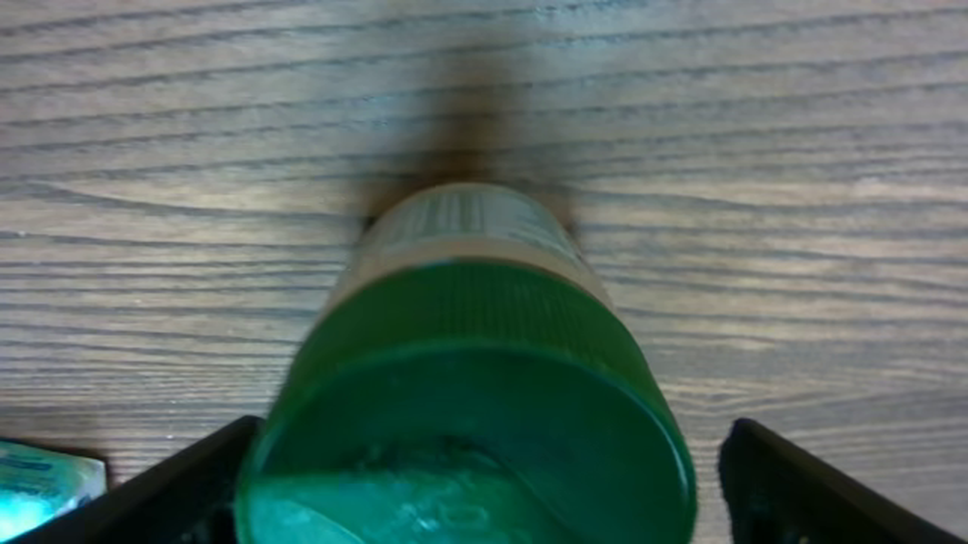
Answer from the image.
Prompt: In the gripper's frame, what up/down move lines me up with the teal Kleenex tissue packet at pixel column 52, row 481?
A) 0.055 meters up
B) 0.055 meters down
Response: B)

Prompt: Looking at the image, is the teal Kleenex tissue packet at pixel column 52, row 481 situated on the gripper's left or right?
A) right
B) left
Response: B)

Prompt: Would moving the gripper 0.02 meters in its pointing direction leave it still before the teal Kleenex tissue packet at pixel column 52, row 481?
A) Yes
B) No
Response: A)

